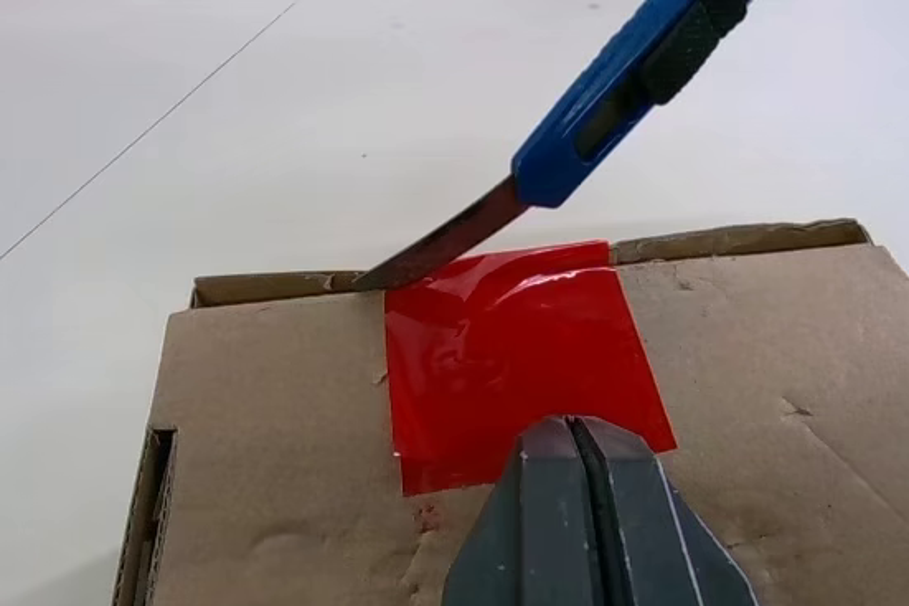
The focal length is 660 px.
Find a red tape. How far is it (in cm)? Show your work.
Pixel: (512, 339)
Endpoints: (390, 385), (638, 341)
Apparent span = √((638 − 390)² + (385 − 341)²) = 252 px
Actual span ≈ 4.5 cm
Distance from the camera = focal length × actual span / apparent span = 660 × 4.5 / 252 = 11.8 cm
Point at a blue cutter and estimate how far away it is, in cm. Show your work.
Pixel: (657, 50)
Endpoints: (534, 129), (583, 181)
Apparent span = √((583 − 534)² + (181 − 129)²) = 71 px
Actual span ≈ 1.2 cm
Distance from the camera = focal length × actual span / apparent span = 660 × 1.2 / 71 = 11.2 cm
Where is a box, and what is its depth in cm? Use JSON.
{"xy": [875, 486], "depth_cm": 10.2}
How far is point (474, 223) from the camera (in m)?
0.129
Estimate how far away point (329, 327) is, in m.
0.119
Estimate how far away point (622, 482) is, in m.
0.073
